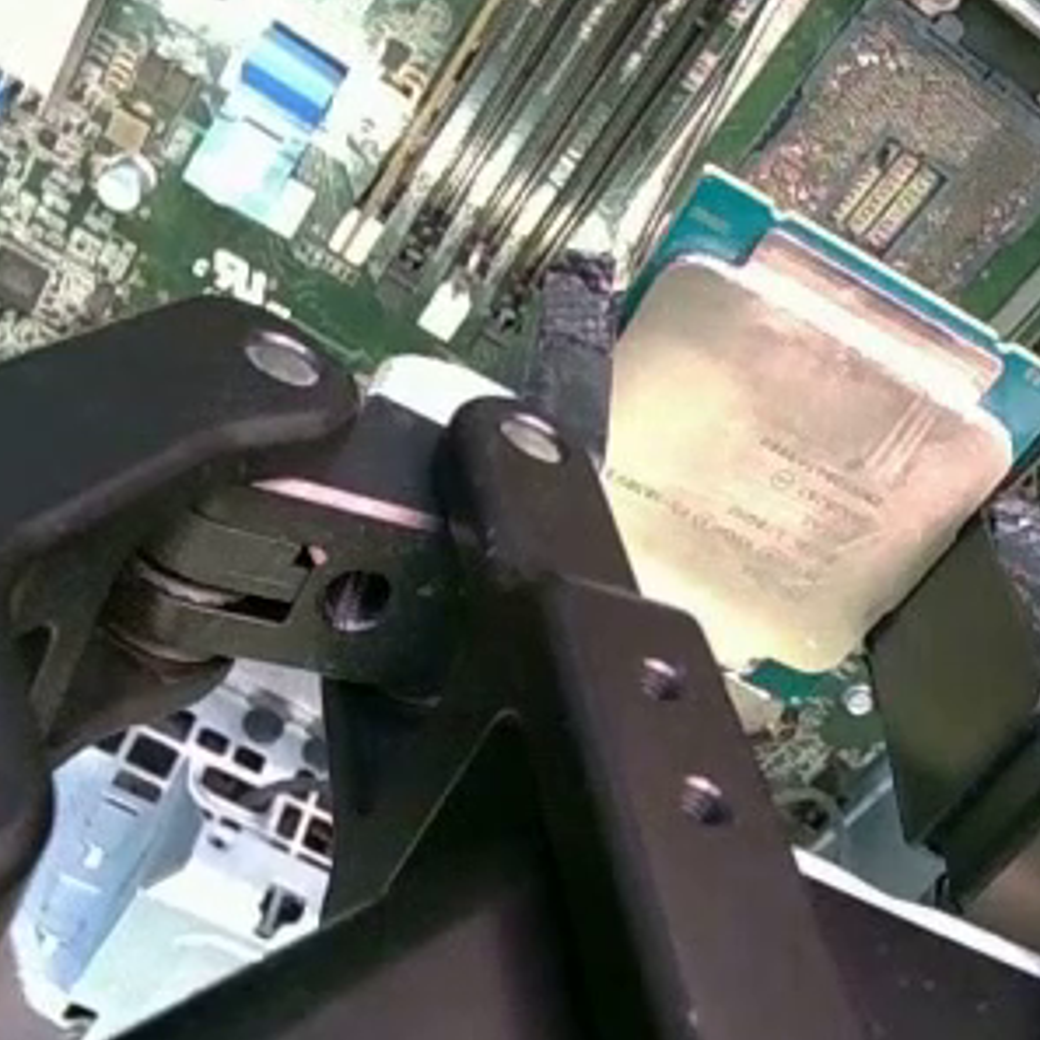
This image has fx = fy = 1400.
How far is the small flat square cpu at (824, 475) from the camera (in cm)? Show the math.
Real size ≈ 4.2 cm
Edge pixels: (614, 344), (944, 549)
Apparent size = √((944 − 614)² + (549 − 344)²) = 388 px
Depth = focal length × real size ÷ apparent size = 1400 × 4.2 ÷ 388 = 15.2 cm
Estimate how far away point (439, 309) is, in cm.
25.9
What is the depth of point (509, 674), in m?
0.091
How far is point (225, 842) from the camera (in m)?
0.264
